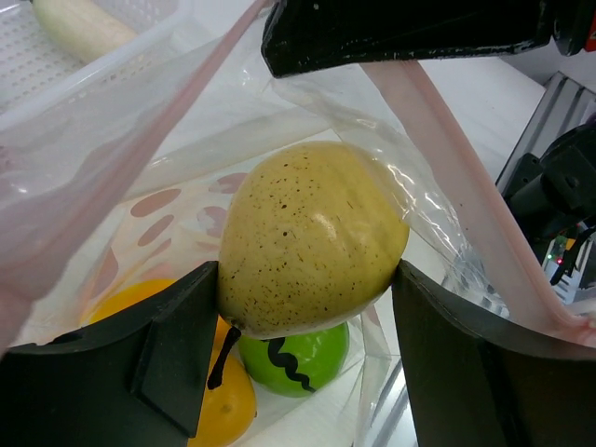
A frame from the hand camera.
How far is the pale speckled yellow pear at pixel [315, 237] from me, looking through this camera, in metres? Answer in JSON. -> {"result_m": 0.117}
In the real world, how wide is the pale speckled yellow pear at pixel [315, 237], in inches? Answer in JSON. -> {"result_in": 2.7}
